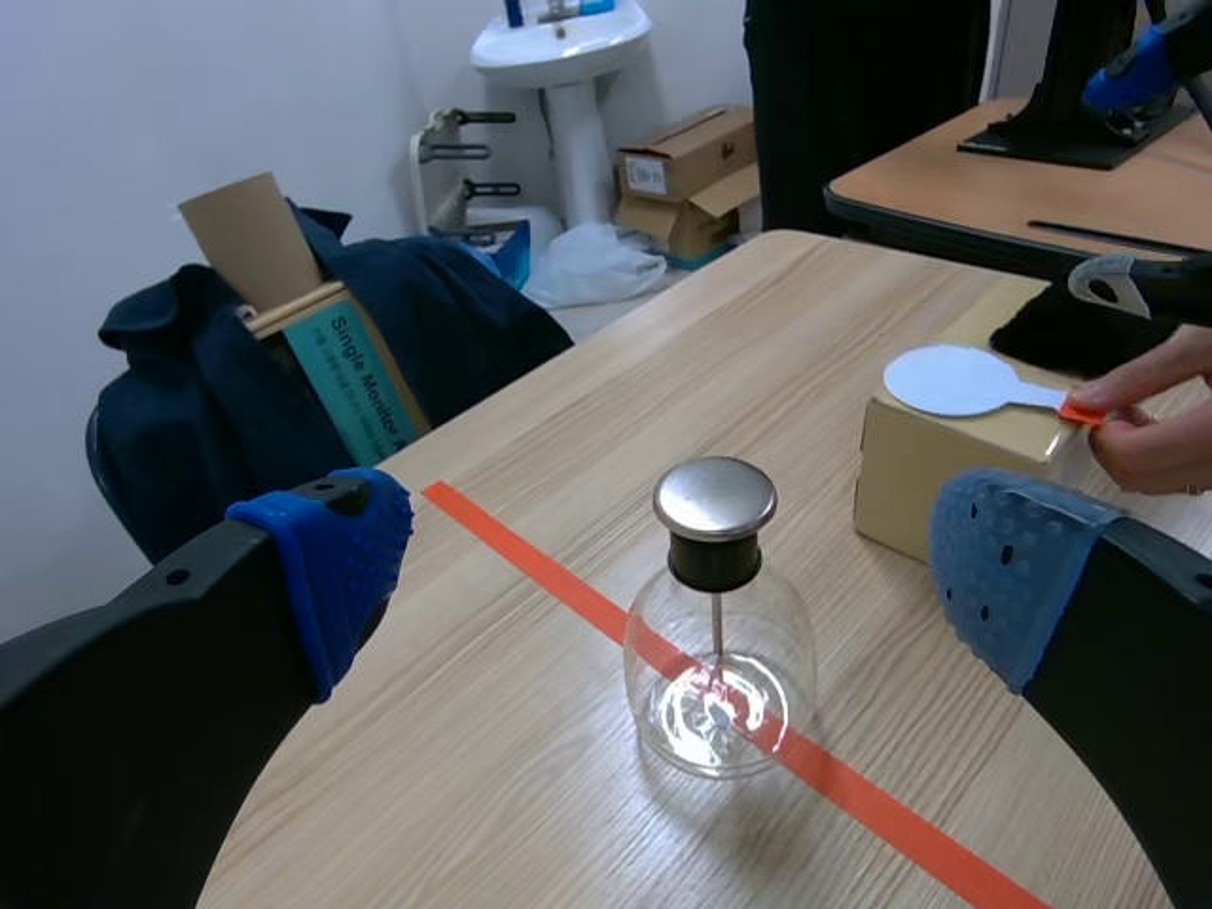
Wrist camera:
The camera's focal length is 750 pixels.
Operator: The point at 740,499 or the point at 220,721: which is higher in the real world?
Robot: point at 220,721
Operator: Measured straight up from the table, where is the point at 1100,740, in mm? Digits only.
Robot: 268
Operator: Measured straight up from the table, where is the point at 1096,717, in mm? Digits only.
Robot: 270
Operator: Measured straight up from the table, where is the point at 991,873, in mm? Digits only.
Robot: 0
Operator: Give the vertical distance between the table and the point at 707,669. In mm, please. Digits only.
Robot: 74
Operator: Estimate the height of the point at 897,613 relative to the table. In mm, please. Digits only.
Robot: 0
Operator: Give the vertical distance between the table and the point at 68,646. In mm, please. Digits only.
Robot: 312
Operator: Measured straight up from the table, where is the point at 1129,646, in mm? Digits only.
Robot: 281
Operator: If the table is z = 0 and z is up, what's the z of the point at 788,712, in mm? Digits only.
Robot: 37
